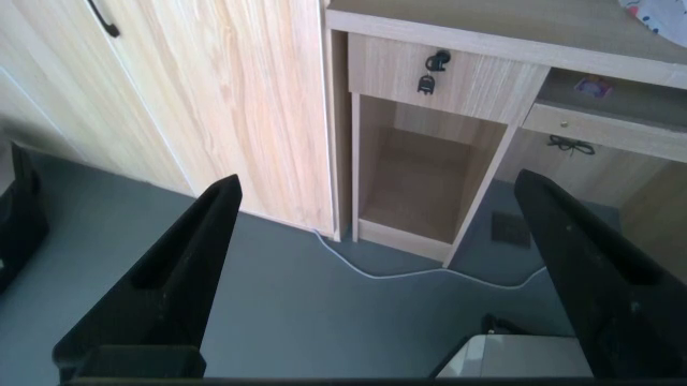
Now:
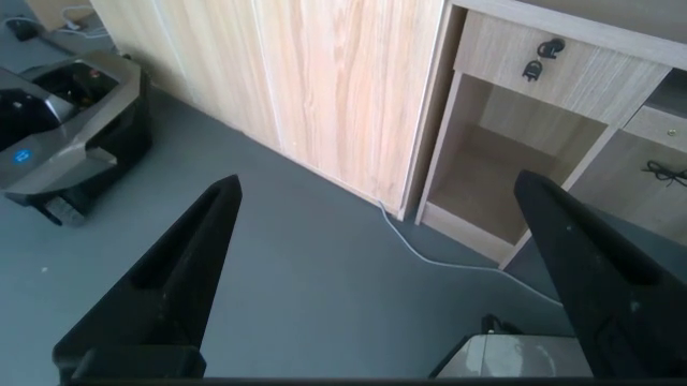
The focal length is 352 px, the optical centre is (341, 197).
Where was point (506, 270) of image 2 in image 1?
[450, 268]
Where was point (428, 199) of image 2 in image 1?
[360, 216]
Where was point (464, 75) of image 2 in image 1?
[362, 96]
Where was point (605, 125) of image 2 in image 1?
[506, 125]
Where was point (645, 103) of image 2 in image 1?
[536, 101]
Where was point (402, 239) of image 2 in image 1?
[342, 260]
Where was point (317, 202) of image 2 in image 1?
[246, 241]
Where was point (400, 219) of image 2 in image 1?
[337, 240]
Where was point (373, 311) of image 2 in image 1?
[327, 346]
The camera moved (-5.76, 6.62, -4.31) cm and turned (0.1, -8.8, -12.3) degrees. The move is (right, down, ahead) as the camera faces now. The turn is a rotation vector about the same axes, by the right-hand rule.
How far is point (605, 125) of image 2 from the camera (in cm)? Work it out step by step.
Match in image 1: (506, 125)
Lens distortion: small
Without the rotation = (506, 125) rotated by (-0.1, 8.8, 12.3) degrees = (590, 165)
Parallax in y = 165 − 125 = 40 px
Pixels from centre = 165 − 197 = -32 px
Depth = (focal length × move down − pixels from centre × move ahead) ÷ parallax = (352 × 6.62 − (-32) × (-4.31)) ÷ 40 = (2330.24 − 137.92) ÷ 40 = 2192.32 ÷ 40 = 54.8 cm
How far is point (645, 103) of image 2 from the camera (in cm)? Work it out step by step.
Match in image 1: (536, 101)
Lens distortion: small
Without the rotation = (536, 101) rotated by (-0.1, 8.8, 12.3) degrees = (632, 146)
Parallax in y = 146 − 103 = 43 px
Pixels from centre = 146 − 197 = -51 px
Depth = (focal length × move down − pixels from centre × move ahead) ÷ parallax = (352 × 6.62 − (-51) × (-4.31)) ÷ 43 = (2330.24 − 219.81) ÷ 43 = 2110.43 ÷ 43 = 49.1 cm
